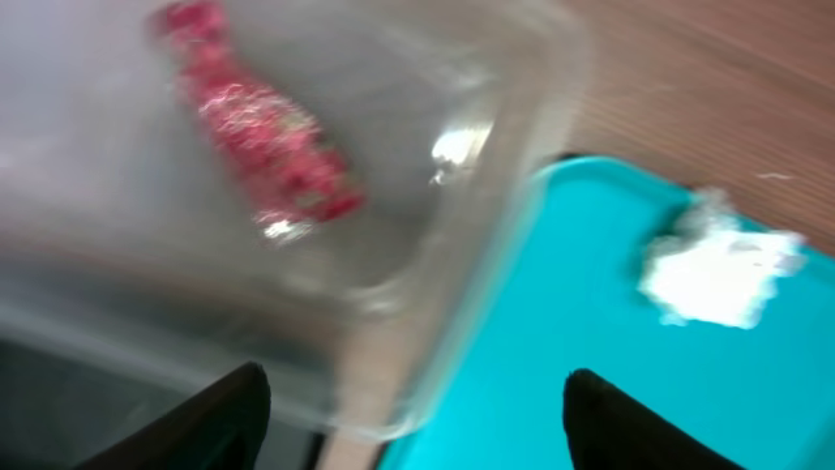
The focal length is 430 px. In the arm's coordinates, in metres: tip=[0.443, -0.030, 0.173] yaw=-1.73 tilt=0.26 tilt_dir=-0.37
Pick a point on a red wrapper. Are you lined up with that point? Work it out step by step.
Red wrapper: pixel (288, 169)
Going straight down, the gripper lands at: (402, 233)
Offset right in the picture ~ -0.062 m
Offset up in the picture ~ 0.041 m
Picture right, in the arm's axes = (cos(yaw), sin(yaw)) = (cos(-1.73), sin(-1.73)) = (-0.159, -0.987)
Picture up, in the arm's axes = (-sin(yaw), cos(yaw)) = (0.987, -0.159)
Move = offset right * picture right + offset up * picture up = -0.062 * (-0.159, -0.987) + 0.041 * (0.987, -0.159) = (0.050, 0.055) m
Goal = tip + move = (0.443, -0.030) + (0.050, 0.055) = (0.493, 0.025) m
Length of the move = sqrt(0.050**2 + 0.055**2) = 0.074 m
Lined up (within 0.02 m)? 0.074 >= 0.02, so no
